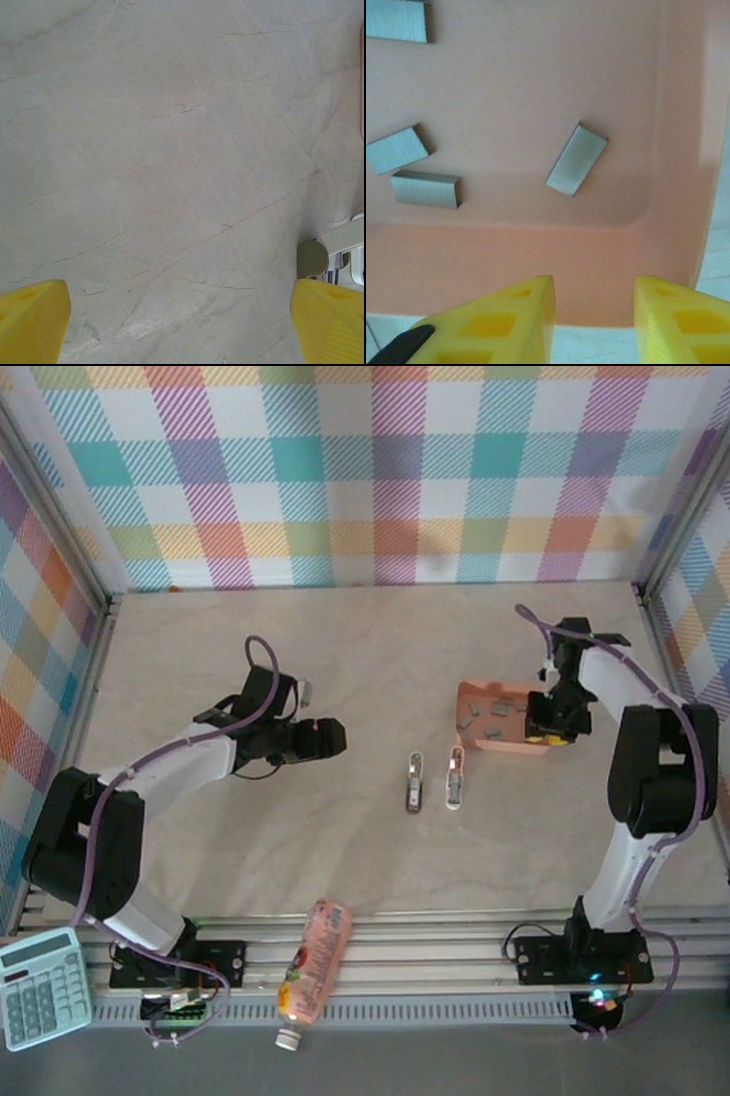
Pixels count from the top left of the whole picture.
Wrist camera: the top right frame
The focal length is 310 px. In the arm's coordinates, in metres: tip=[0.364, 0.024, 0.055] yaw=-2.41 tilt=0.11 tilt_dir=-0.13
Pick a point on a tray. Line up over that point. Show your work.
Tray: pixel (687, 101)
Spot straight below the gripper: (598, 225)
Gap right in the image ≈ 0.031 m
Gap up in the image ≈ 0.051 m
Image right, in the arm's axes = (cos(yaw), sin(yaw)) = (cos(-2.41), sin(-2.41)) = (-0.744, -0.668)
Image up, in the arm's axes = (-sin(yaw), cos(yaw)) = (0.668, -0.744)
Move = gap right * image right + gap up * image up = 0.031 * (-0.744, -0.668) + 0.051 * (0.668, -0.744) = (0.011, -0.059) m
Target = tip + move = (0.364, 0.024) + (0.011, -0.059) = (0.375, -0.035) m
Length of the move = sqrt(0.011^2 + (-0.059)^2) = 0.060 m
Already lined up (within 0.02 m)? 0.060 >= 0.02, so no
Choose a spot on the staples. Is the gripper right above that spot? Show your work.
Staples: pixel (576, 159)
Spot straight below the gripper: (598, 225)
Gap right in the image ≈ -0.007 m
Gap up in the image ≈ 0.029 m
Image right, in the arm's axes = (cos(yaw), sin(yaw)) = (cos(-2.41), sin(-2.41)) = (-0.744, -0.668)
Image up, in the arm's axes = (-sin(yaw), cos(yaw)) = (0.668, -0.744)
Move = gap right * image right + gap up * image up = -0.007 * (-0.744, -0.668) + 0.029 * (0.668, -0.744) = (0.025, -0.017) m
Target = tip + move = (0.364, 0.024) + (0.025, -0.017) = (0.389, 0.007) m
Length of the move = sqrt(0.025^2 + (-0.017)^2) = 0.030 m
Lined up (within 0.02 m)? 0.030 >= 0.02, so no
